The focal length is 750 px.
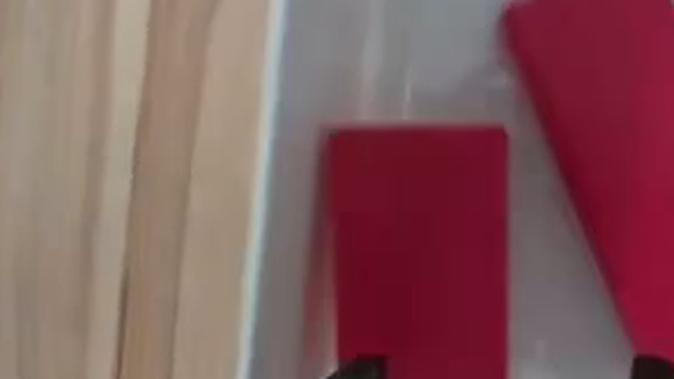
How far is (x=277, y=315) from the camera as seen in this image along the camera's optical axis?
0.158m

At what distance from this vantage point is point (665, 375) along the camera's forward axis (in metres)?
0.091

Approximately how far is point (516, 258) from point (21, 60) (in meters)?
0.107

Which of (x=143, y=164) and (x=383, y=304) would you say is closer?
(x=383, y=304)

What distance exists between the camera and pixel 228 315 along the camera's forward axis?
15.9 centimetres

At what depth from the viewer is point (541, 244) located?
0.489 feet

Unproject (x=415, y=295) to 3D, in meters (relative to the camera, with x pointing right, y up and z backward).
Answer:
(0.013, -0.018, -0.126)

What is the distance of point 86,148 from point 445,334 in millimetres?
84

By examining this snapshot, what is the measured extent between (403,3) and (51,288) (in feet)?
0.306

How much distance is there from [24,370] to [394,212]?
0.092 m

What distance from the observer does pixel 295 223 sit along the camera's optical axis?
15.6cm

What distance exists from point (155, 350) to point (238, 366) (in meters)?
0.018

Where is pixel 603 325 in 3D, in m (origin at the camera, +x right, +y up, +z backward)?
(0.056, -0.028, -0.148)

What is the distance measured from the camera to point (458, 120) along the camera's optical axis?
150 mm

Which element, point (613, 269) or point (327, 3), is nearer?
point (613, 269)

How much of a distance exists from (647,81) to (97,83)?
107 millimetres

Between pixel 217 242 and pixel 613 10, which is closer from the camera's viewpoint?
pixel 613 10

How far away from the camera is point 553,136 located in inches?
5.26

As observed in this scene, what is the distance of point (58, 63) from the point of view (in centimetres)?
16.1

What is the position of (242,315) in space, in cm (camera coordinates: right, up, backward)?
(-1.9, -2.7, -15.9)

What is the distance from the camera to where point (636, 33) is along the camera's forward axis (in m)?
0.127
